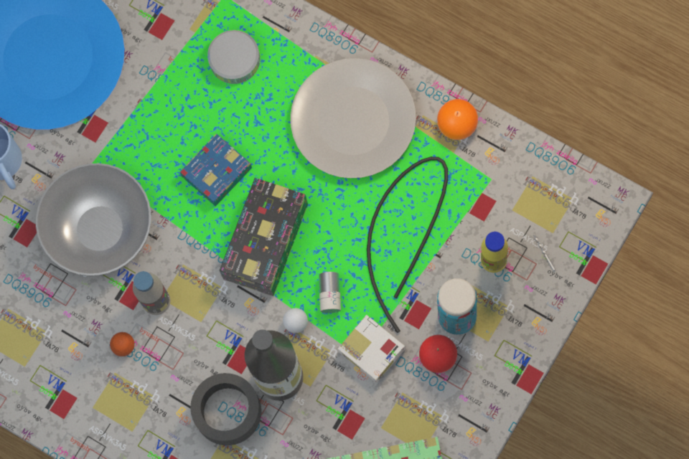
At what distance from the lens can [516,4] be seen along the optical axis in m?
4.337

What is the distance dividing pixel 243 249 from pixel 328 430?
0.318 meters

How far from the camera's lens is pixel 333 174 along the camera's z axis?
136.94 inches

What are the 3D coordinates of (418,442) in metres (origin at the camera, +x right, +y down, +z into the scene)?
(0.116, 0.335, 3.367)

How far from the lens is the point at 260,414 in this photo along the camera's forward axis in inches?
133.87

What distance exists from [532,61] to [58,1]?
111.6cm

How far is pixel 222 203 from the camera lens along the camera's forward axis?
3.499 metres

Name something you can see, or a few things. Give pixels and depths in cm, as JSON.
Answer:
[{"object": "box", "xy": [263, 237], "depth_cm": 341.5}]

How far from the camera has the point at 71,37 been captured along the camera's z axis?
3.582m

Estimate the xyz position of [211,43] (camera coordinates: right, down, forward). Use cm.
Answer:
(-22.0, -30.8, 353.6)

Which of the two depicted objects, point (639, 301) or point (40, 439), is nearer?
point (40, 439)

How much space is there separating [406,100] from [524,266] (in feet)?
1.103

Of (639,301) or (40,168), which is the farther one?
(639,301)

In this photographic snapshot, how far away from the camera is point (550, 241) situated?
345.3cm

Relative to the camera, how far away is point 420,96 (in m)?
3.527

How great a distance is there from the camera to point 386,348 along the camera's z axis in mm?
3396

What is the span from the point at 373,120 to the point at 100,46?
0.474 m
